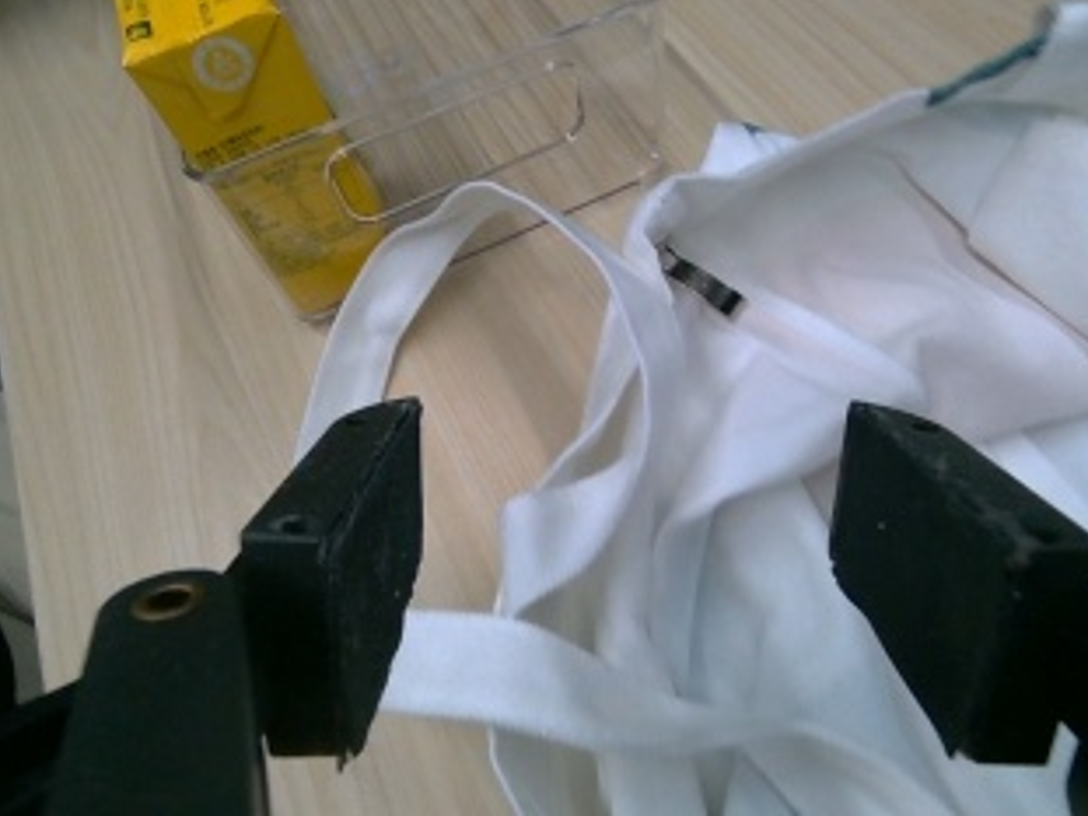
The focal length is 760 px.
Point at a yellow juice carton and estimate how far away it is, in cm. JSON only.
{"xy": [218, 71], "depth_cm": 19.3}
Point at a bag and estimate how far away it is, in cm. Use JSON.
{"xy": [1002, 264], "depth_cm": 23.3}
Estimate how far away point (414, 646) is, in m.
0.174
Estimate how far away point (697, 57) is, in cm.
32.9
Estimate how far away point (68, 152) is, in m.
0.350
